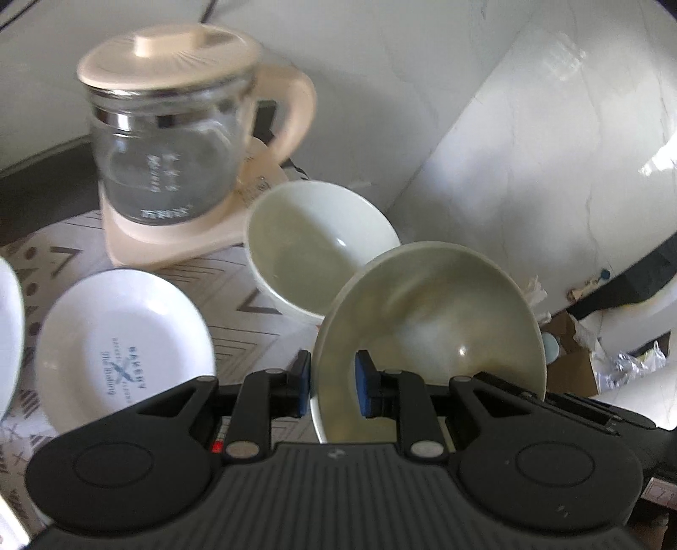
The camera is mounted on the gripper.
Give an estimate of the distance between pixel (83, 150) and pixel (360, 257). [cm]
Approximately 38.0 cm.
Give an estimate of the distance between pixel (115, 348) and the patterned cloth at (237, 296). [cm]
Approximately 13.4 cm.
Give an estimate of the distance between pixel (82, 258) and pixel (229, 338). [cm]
Approximately 18.7 cm.
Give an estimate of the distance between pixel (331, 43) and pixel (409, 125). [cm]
Approximately 34.6 cm.
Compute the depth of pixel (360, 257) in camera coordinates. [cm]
Depth: 34.0 cm.
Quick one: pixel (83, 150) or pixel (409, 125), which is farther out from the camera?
I'd go with pixel (409, 125).
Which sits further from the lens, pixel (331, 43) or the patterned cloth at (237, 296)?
Pixel (331, 43) is deeper.
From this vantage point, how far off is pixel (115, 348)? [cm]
About 23.1 cm.
